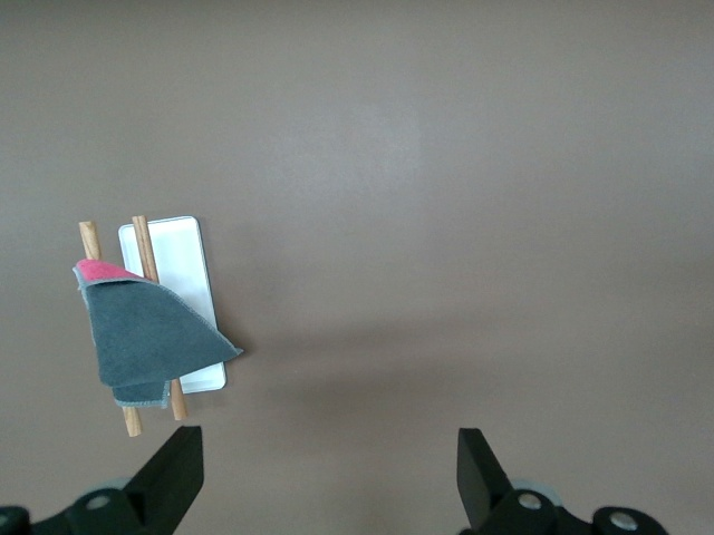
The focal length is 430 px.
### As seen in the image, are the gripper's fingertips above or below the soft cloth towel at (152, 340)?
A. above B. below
B.

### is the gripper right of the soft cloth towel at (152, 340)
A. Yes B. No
A.

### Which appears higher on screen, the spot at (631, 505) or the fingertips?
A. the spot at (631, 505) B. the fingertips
B.

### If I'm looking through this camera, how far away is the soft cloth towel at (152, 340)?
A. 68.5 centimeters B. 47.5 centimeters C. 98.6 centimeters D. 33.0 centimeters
B.

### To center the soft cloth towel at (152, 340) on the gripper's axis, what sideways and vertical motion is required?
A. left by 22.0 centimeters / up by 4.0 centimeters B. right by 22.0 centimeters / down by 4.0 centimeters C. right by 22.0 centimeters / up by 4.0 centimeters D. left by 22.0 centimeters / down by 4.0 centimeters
D.

